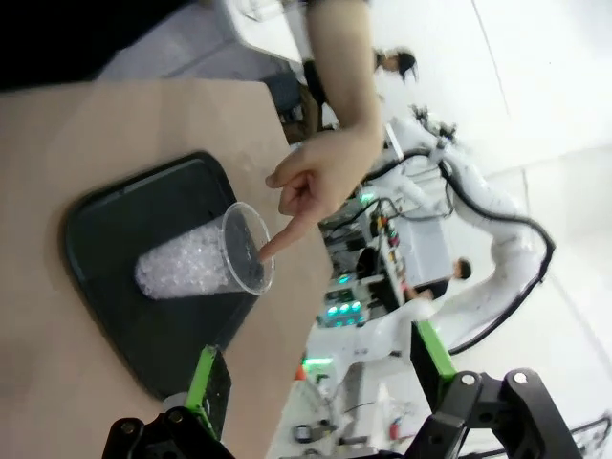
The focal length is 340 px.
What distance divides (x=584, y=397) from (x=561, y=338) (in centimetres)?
76.1

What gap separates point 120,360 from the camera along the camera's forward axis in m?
0.318

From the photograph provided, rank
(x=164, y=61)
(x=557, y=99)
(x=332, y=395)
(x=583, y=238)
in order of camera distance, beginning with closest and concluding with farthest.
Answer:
(x=332, y=395)
(x=164, y=61)
(x=557, y=99)
(x=583, y=238)

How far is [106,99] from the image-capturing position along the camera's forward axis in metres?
0.350

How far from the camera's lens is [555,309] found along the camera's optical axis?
3084mm

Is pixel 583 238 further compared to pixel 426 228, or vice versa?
pixel 583 238

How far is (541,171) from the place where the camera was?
3.472m

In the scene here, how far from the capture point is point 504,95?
127.81 inches

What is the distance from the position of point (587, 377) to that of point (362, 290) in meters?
2.287

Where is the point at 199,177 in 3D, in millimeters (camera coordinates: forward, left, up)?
(522, 184, 114)

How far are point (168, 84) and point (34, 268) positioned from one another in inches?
14.29

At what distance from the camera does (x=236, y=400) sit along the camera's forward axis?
1.606 ft

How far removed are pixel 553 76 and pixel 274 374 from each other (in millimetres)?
4291

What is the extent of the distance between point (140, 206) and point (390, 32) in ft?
12.904

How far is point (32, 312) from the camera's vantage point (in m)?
0.235

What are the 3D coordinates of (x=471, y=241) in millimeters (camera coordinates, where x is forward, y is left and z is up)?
(4070, -1996, 92)

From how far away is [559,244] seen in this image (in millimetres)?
3775

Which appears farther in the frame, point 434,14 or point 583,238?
point 583,238

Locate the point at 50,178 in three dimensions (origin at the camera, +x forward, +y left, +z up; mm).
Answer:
(272, 268, 71)

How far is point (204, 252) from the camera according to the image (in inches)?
12.42

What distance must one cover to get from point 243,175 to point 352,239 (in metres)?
2.192

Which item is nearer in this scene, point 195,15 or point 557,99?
point 195,15

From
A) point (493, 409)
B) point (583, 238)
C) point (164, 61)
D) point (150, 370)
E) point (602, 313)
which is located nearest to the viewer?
point (493, 409)
